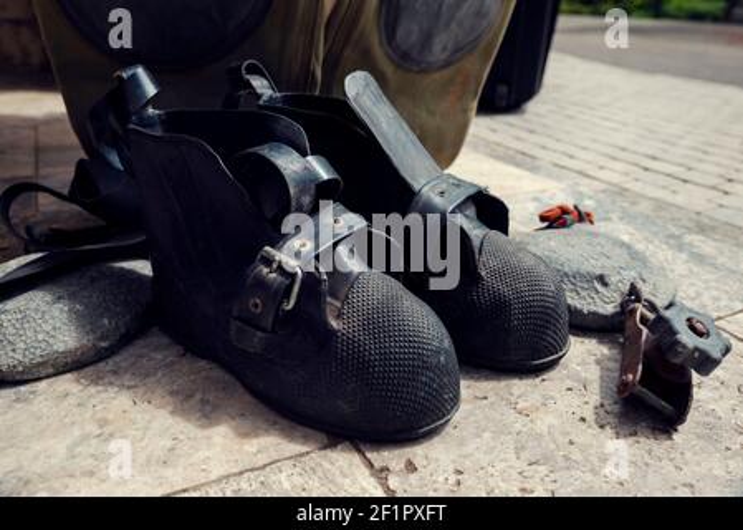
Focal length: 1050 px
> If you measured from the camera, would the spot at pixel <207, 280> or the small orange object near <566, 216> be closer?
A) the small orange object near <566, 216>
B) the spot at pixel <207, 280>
B
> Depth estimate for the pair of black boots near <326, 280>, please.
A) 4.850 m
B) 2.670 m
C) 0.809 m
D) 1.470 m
C
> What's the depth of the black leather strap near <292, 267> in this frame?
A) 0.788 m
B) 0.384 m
A
